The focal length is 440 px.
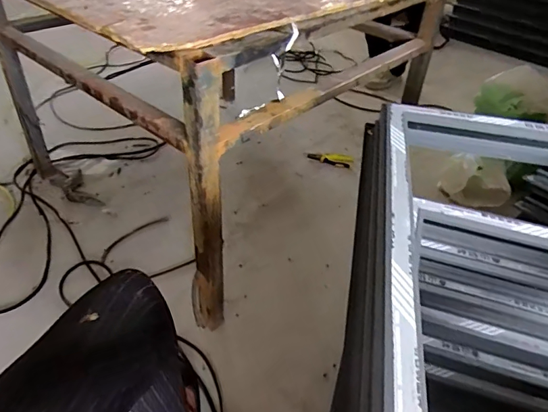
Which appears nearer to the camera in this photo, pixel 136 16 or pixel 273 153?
pixel 136 16

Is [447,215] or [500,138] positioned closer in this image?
[447,215]

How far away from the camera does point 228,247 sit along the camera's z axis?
1.421 meters

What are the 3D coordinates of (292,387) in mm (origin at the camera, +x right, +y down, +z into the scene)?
(44, 426, 1051)

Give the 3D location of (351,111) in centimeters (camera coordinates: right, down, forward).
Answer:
(37.3, -45.2, 207.2)

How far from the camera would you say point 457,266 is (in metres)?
0.788

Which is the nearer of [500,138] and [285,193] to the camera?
[500,138]

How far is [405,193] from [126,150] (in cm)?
133.9

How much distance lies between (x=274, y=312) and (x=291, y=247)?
236 mm

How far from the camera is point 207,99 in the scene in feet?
2.461

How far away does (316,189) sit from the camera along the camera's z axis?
5.579ft

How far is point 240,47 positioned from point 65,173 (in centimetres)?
106.2

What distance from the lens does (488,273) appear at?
30.66 inches

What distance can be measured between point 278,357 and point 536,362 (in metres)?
0.559

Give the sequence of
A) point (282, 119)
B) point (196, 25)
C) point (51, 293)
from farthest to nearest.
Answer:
1. point (51, 293)
2. point (282, 119)
3. point (196, 25)

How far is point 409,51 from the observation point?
128.0 cm

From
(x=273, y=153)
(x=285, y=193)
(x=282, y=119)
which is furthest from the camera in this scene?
(x=273, y=153)

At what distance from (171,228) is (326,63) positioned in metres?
1.619

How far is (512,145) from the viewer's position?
0.853m

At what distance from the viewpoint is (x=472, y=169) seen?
61.74 inches

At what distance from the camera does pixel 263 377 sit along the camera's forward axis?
42.72 inches

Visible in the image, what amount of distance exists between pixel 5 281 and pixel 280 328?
758 mm

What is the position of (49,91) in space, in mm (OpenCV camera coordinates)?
(-959, -489, 1832)
